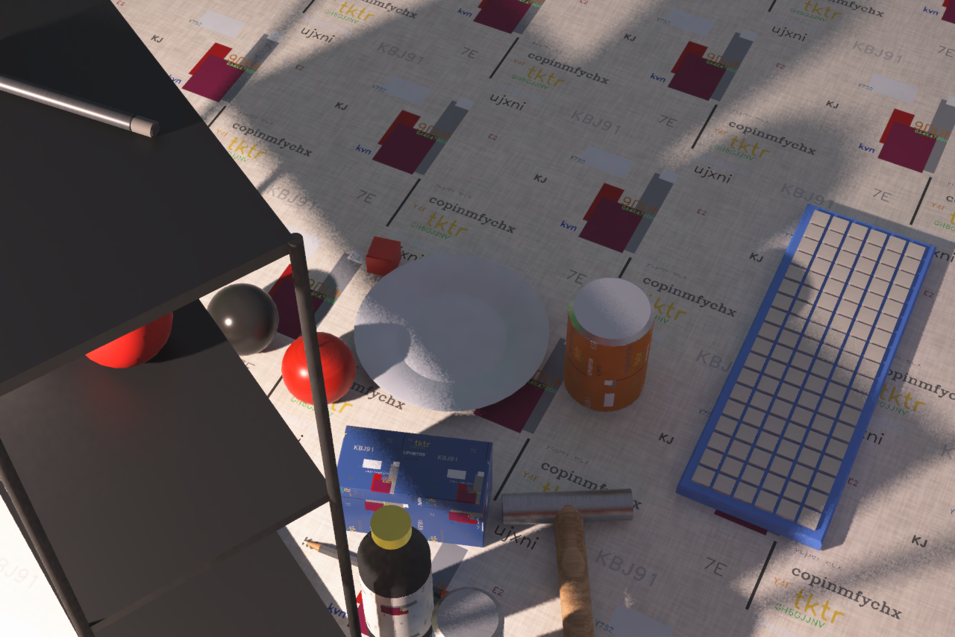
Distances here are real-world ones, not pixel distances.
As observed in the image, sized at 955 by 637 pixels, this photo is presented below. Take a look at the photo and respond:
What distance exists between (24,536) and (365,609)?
0.31 m

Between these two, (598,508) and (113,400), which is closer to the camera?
(113,400)

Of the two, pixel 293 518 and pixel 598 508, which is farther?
pixel 598 508

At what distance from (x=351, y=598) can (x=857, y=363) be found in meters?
0.54

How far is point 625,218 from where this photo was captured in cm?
149.8

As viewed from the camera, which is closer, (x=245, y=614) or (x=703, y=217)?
(x=245, y=614)

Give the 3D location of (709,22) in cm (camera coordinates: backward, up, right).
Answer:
(-166.8, 32.7, 25.6)

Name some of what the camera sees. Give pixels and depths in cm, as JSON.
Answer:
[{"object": "hammer", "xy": [570, 540], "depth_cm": 125.4}, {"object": "can", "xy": [608, 343], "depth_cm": 127.4}]

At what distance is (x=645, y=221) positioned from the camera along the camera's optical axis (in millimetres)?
1495

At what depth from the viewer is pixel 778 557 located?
1.27 meters

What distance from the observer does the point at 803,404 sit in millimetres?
1345

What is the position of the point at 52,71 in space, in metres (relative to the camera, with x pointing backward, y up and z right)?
(-0.868, 0.142, -0.244)

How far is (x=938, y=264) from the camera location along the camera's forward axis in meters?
1.46

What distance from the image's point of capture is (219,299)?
4.459 feet

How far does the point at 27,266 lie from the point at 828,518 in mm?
752

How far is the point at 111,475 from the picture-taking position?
1.01 m

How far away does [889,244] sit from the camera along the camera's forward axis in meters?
1.46

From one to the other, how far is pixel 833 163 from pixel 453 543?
0.58 metres
